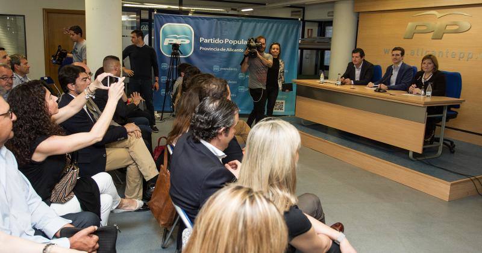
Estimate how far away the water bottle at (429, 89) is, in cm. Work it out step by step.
Edges: (430, 82), (428, 97)
Real size ≈ 18.5 cm
Apparent size = √((430 − 428)² + (97 − 82)²) = 15 px
Focal length ≈ 380 px
Distance from the camera = focal length × real size / apparent size = 380 × 18.5 / 15 = 468.7 cm
